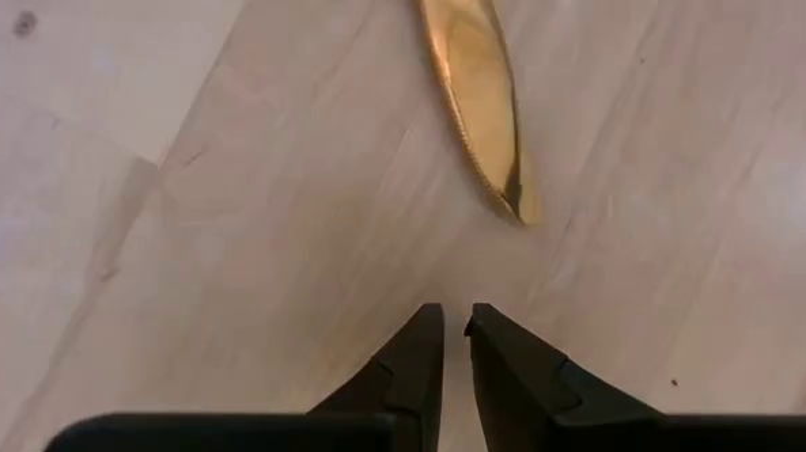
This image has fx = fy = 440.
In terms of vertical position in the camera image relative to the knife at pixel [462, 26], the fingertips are further down.
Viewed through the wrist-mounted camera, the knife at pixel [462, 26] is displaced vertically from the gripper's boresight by 6.9 centimetres up.
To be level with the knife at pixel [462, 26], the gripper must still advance 1.8 centimetres.
